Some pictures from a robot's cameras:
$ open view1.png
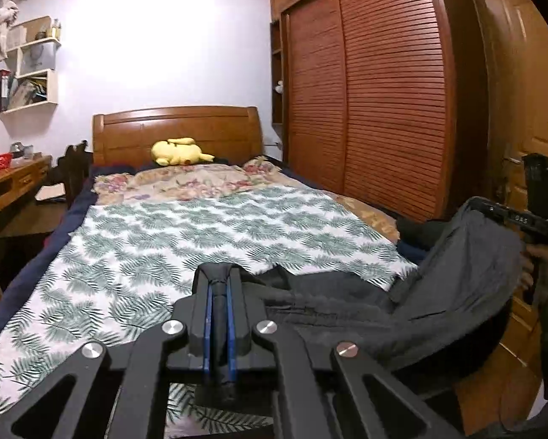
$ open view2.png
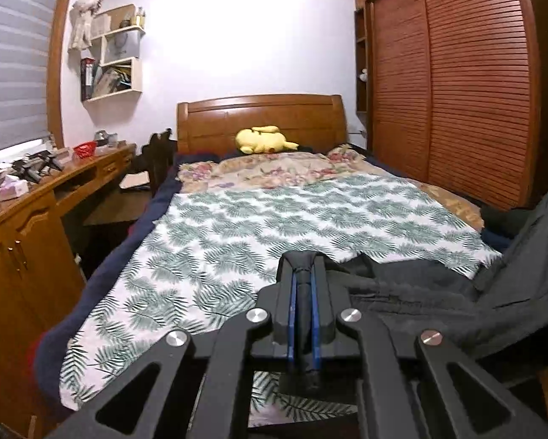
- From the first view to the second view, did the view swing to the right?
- no
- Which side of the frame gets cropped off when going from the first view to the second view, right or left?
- right
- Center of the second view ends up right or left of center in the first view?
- left
